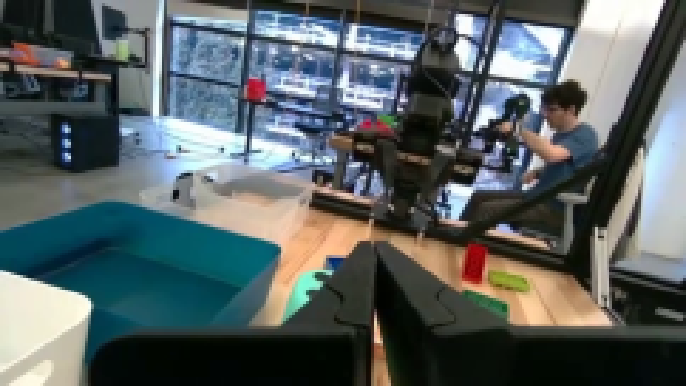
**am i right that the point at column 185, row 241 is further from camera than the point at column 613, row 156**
No

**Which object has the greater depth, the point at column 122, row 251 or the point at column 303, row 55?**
point at column 303, row 55

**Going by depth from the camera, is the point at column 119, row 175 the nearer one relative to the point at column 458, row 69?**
No

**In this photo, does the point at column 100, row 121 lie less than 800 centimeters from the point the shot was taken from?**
Yes

